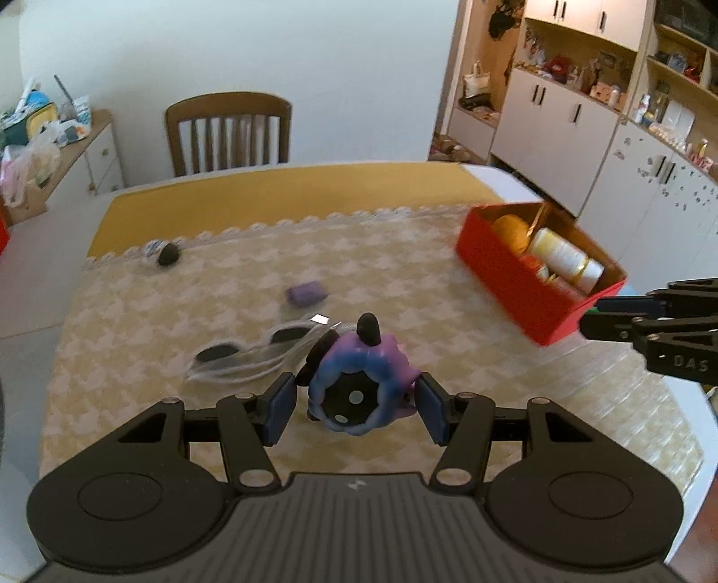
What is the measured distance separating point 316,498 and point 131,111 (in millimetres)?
1250

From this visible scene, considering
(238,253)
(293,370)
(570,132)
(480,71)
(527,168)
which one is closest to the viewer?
(293,370)

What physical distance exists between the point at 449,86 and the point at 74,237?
313.8 cm

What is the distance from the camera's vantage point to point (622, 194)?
146.3 cm

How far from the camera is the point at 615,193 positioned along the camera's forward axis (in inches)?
59.38

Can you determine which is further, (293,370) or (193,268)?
(193,268)

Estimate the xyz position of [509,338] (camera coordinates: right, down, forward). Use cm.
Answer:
(16.3, 4.2, 33.0)

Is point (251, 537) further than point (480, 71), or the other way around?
point (480, 71)

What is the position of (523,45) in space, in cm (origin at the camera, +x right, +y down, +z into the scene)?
(127.7, -193.9, 176.6)

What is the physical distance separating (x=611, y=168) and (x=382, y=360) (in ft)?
7.24

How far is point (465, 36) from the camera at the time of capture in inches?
85.02

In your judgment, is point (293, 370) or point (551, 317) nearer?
point (293, 370)

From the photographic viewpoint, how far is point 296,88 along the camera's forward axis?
1002 millimetres

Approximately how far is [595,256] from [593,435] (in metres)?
0.44

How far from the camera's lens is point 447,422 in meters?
0.10

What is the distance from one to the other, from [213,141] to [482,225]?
1.02 meters

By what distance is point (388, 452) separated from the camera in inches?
9.30

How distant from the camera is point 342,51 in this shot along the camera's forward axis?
0.95 m

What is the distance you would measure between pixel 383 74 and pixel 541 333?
1.16 m

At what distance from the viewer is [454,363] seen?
301 millimetres

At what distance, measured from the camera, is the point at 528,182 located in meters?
2.24

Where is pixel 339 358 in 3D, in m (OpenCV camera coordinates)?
(-0.007, 0.024, 0.134)

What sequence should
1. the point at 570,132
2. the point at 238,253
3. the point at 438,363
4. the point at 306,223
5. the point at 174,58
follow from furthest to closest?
the point at 570,132, the point at 174,58, the point at 306,223, the point at 238,253, the point at 438,363
